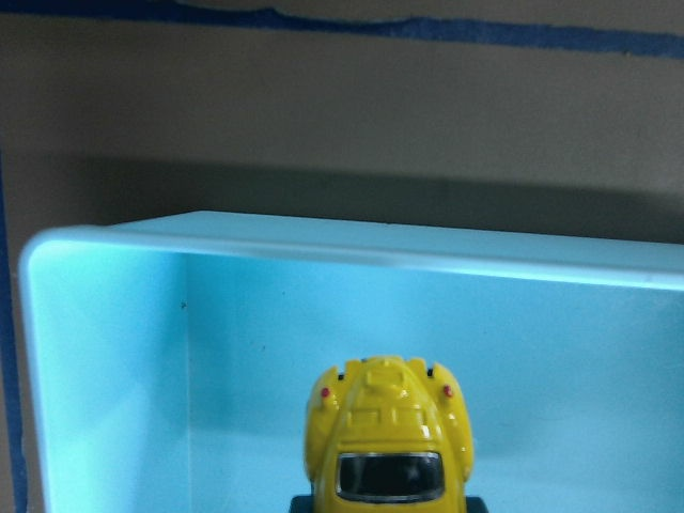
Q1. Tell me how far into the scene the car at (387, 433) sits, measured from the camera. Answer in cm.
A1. 12.7

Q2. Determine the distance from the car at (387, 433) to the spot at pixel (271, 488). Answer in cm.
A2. 19.1

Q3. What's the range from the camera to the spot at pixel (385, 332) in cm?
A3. 25.8

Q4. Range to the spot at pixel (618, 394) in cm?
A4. 25.4

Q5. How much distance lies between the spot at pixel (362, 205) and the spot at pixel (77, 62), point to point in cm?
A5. 16.1

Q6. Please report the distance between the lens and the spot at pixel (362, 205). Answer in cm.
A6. 24.8

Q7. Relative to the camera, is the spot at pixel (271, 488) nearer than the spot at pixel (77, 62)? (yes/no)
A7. No.

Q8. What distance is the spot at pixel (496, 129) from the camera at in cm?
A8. 23.5

